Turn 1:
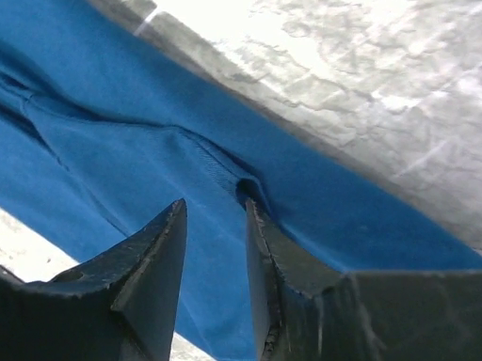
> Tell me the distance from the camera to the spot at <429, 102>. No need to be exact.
6 inches or so.
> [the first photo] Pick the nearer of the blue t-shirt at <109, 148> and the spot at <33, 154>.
Going with the blue t-shirt at <109, 148>.
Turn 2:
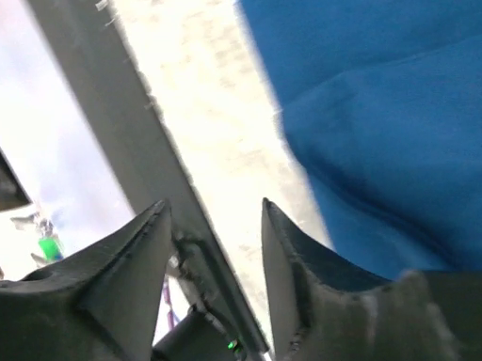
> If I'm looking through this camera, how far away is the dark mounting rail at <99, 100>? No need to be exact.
Approximately 13 inches.
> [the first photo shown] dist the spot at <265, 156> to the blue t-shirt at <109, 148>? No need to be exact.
About 3 inches, straight-line.
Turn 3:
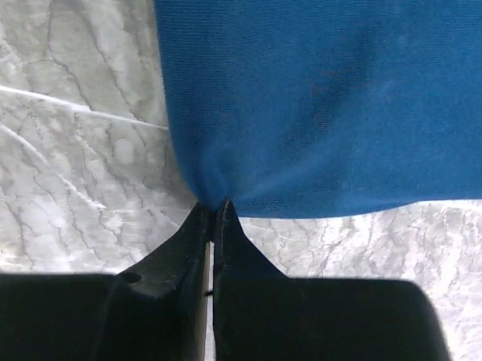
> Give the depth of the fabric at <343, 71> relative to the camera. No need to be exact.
Its depth is about 5 inches.
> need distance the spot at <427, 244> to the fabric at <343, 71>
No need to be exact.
~5 inches
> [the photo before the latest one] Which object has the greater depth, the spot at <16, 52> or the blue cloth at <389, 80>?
I'd go with the spot at <16, 52>.
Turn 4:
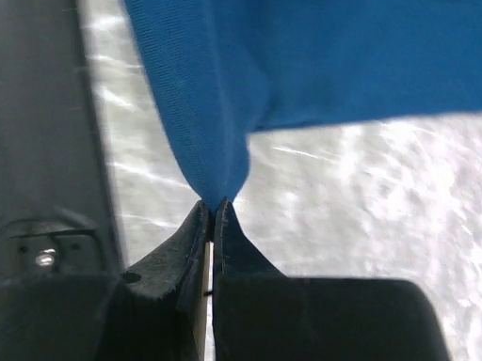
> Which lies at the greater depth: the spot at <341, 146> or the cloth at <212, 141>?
My answer is the spot at <341, 146>.
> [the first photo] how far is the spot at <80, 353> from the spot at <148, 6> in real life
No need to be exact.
Around 6 inches.
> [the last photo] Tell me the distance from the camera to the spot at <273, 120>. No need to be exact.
Roughly 10 inches.
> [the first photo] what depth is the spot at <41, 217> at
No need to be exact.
11 inches, roughly.
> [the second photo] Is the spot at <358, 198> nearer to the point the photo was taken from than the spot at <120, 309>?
No.
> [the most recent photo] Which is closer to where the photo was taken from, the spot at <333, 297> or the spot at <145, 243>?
The nearer one is the spot at <333, 297>.
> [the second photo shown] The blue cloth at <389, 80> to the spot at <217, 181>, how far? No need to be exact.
Around 6 inches.
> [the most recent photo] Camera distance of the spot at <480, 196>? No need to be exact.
Depth: 11 inches.
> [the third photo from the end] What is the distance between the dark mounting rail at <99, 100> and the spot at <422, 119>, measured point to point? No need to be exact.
roughly 10 inches
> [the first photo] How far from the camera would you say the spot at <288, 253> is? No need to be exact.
Roughly 4 inches.
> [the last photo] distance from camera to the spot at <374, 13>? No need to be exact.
It's 9 inches away.
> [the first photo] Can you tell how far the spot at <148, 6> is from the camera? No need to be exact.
Around 6 inches.
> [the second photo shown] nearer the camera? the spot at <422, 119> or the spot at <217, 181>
Pretty sure it's the spot at <422, 119>.
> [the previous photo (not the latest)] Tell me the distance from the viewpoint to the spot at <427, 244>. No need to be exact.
Its depth is about 8 inches.
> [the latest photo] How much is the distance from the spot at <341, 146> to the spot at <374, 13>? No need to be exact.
It comes to 4 inches.
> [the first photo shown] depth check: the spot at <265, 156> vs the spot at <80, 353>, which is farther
I'd go with the spot at <265, 156>.
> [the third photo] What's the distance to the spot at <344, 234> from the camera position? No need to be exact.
Its depth is about 7 inches.
